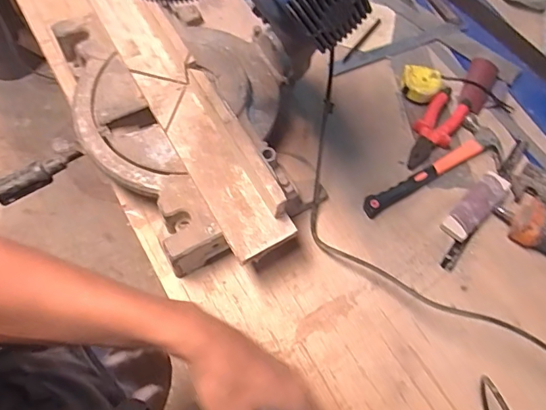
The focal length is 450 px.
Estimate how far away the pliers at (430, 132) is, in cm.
77.1
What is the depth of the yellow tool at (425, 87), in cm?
80.7
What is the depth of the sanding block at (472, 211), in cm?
70.9
